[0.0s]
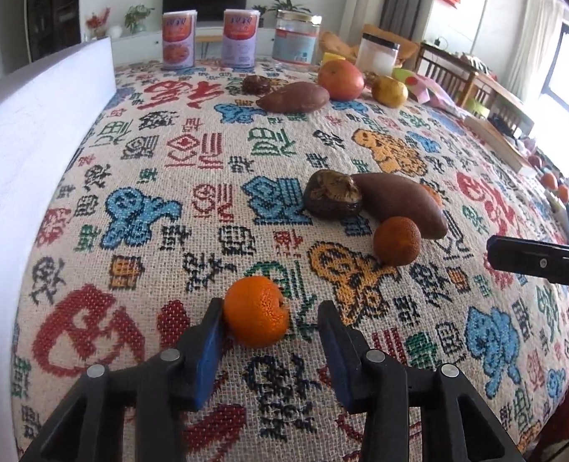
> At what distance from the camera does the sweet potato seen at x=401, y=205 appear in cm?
That's 16.3 cm.
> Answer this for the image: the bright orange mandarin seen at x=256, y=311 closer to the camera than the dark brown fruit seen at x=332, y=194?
Yes
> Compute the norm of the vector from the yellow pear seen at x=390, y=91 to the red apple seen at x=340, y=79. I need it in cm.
Straight line: 11.8 cm.
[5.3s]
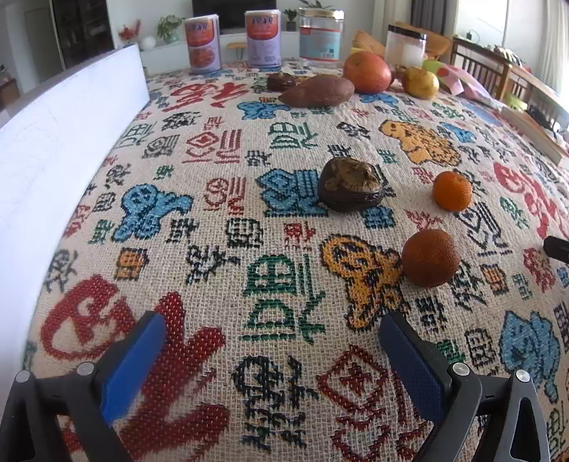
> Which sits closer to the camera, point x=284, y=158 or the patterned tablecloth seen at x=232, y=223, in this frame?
Should be the patterned tablecloth seen at x=232, y=223.
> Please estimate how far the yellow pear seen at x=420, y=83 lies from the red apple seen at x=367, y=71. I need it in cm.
My estimate is 11.7 cm.
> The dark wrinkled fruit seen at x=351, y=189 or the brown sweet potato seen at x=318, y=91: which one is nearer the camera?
The dark wrinkled fruit, by the look of it.
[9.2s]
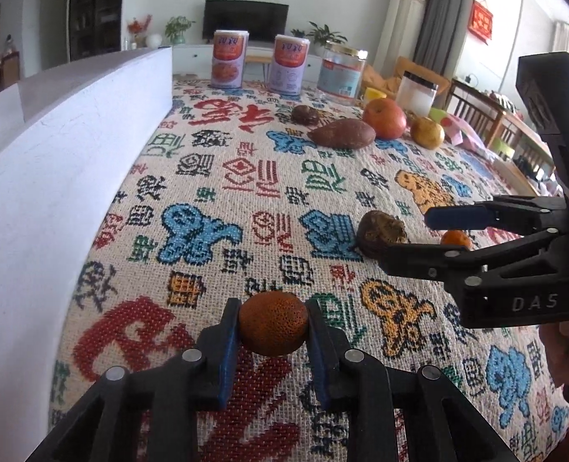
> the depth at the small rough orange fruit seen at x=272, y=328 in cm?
Close to 9.8 cm.
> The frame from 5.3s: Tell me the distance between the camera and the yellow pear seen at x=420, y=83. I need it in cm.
It's about 32.2 cm away.
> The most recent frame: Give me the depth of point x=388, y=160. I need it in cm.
Depth: 31.9 cm.
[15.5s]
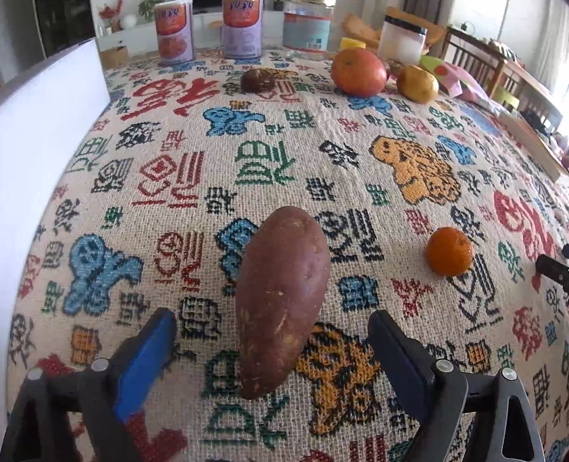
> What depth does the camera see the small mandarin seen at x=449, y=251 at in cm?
Maybe 13.2 cm.
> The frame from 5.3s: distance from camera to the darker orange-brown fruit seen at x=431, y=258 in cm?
It's about 10.8 cm away.
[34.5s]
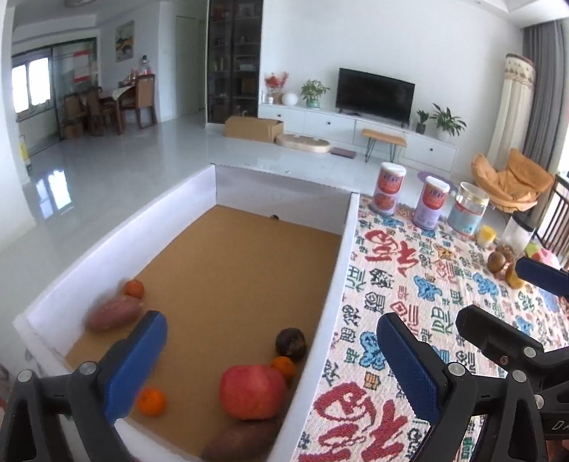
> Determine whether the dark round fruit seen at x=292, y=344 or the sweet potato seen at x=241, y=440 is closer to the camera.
The sweet potato is closer.
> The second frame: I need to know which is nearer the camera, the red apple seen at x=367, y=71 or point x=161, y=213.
point x=161, y=213
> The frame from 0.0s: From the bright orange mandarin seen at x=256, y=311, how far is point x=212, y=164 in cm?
Roughly 14.1 cm in a straight line.
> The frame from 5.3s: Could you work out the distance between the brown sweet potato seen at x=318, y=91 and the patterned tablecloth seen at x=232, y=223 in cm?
roughly 19.5 cm
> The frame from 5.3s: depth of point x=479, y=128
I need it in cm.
It's roughly 29.9 cm from the lens.
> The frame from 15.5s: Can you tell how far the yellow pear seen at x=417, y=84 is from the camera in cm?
Roughly 28.8 cm.
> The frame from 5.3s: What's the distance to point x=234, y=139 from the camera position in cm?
The depth is 22.2 cm.
